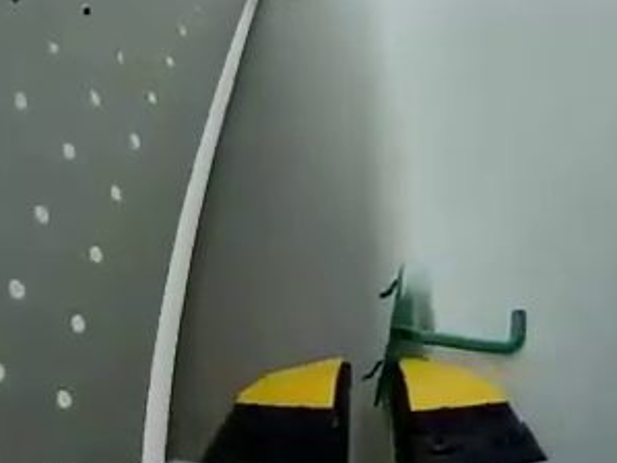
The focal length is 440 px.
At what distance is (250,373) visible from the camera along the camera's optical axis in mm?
152

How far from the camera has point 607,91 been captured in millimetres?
144

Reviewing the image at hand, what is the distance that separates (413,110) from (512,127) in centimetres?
4.5

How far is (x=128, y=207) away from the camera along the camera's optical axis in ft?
0.530

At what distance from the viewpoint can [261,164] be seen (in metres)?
0.203

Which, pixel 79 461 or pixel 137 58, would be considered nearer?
pixel 79 461

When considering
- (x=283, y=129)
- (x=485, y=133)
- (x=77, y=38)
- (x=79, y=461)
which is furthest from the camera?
(x=283, y=129)

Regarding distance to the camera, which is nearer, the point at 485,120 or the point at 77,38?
the point at 77,38

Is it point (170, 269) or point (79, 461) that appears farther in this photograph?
point (170, 269)

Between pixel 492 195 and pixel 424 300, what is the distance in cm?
4.6

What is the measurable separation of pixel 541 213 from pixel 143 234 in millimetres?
150

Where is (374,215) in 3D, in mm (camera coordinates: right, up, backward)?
(25, 6, -164)

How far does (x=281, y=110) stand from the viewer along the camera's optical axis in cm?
21.7

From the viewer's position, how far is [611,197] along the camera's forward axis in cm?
12.6

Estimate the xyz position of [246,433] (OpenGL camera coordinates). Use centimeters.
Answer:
(-1.3, -4.0, -8.0)

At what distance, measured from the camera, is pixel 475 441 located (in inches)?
2.69

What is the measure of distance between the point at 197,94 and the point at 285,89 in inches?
1.88

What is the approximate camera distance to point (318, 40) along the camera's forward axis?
23.8 centimetres

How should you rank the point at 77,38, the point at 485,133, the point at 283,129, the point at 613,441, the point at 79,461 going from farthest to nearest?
the point at 283,129
the point at 485,133
the point at 77,38
the point at 79,461
the point at 613,441

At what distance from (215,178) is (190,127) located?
0.029 metres

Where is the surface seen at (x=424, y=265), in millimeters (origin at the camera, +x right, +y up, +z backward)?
(39, -12, -146)

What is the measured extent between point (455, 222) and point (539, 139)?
4.8 cm

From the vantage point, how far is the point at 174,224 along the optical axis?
0.614 feet
